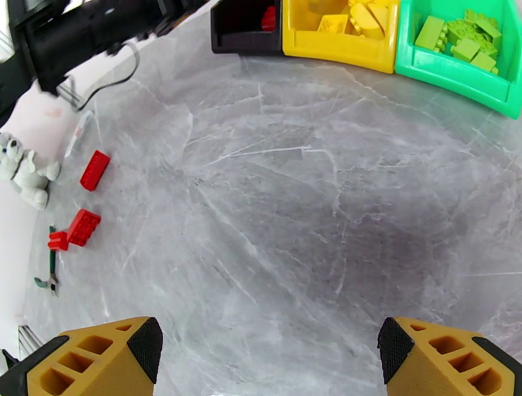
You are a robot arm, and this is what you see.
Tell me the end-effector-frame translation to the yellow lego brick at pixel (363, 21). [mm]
right: 96 millimetres / up: 146 millimetres / forward: 228 millimetres
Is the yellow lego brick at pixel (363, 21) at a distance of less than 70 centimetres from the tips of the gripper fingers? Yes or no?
yes
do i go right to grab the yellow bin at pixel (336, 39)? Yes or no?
yes
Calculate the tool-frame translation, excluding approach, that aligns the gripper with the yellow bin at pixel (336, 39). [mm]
right: 62 millimetres / up: 118 millimetres
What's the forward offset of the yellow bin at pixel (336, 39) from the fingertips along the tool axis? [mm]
205 millimetres
